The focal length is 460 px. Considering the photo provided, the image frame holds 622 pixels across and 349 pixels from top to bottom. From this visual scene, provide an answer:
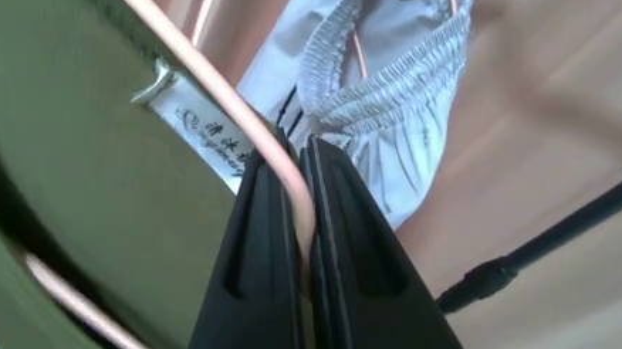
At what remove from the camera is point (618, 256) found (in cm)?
68.2

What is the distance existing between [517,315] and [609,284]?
155 mm

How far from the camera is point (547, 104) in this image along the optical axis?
0.608 metres

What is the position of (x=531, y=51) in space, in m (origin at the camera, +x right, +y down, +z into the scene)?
(0.266, -0.149, 0.589)

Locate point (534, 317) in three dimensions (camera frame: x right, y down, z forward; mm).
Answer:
(365, 235, 800)

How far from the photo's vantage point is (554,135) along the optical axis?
0.624m

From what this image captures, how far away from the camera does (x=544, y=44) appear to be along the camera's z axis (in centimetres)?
57.9

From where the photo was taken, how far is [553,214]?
68.2cm

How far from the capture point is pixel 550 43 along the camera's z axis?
1.885 feet

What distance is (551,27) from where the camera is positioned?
1.856 ft

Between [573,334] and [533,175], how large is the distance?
30.9 cm

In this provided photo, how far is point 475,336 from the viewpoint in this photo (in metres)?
0.882

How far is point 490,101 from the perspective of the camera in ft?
2.104

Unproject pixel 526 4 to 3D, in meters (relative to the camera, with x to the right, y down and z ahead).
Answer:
(0.250, -0.199, 0.568)
